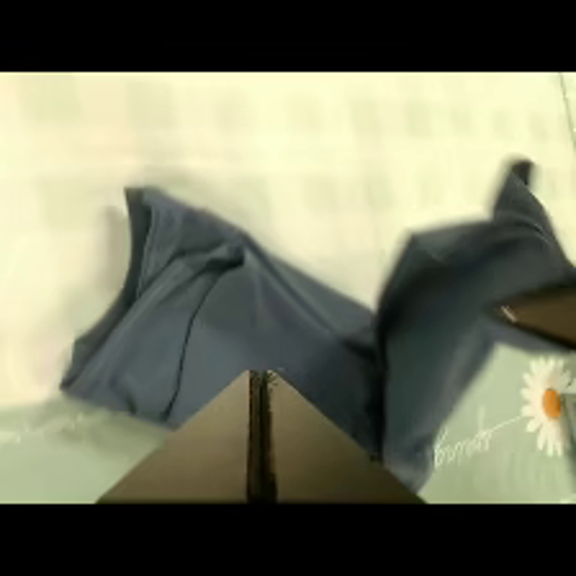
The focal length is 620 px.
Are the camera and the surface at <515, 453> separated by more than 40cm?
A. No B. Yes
B. Yes
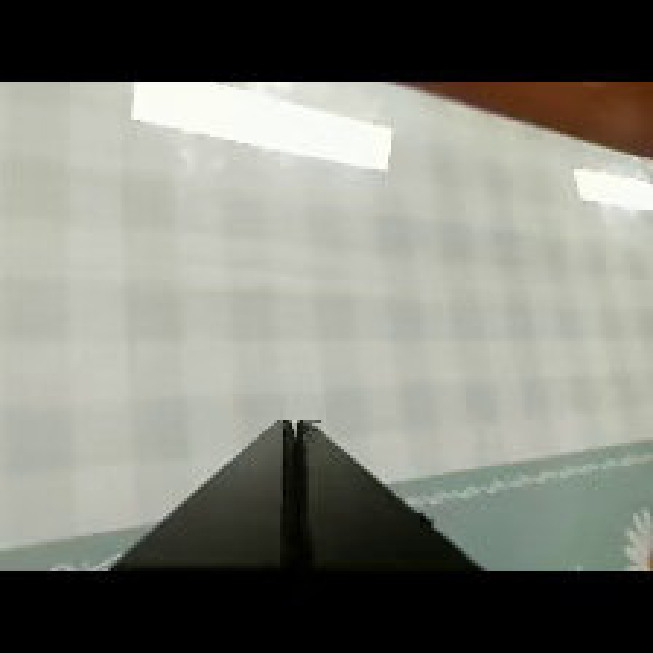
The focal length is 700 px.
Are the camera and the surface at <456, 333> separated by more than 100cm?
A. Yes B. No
B. No
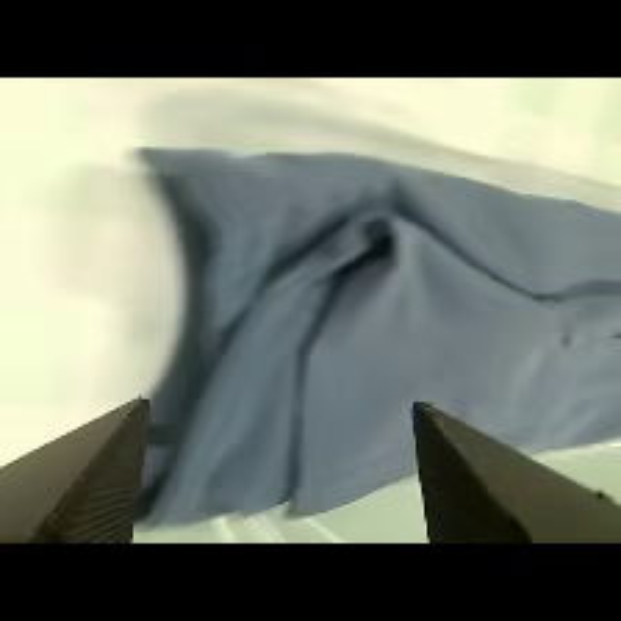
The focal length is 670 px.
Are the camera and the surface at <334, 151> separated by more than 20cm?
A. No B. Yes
B. Yes
